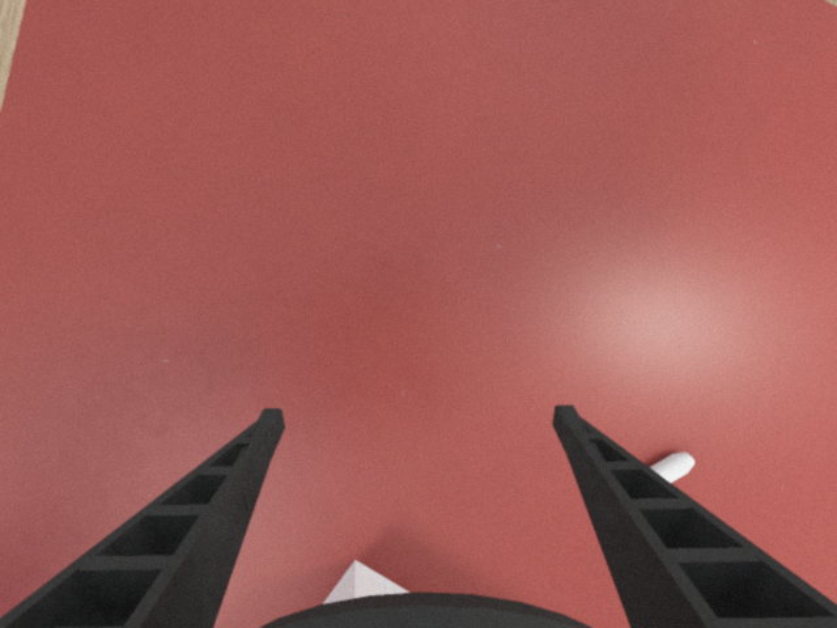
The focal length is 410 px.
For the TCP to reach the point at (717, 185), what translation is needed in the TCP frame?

17.9 centimetres to the right, 6.3 centimetres up and 13.5 centimetres forward to get there.

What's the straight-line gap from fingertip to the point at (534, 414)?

Something like 12.0 centimetres.

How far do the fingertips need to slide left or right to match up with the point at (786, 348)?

23.7 centimetres to the right, approximately.

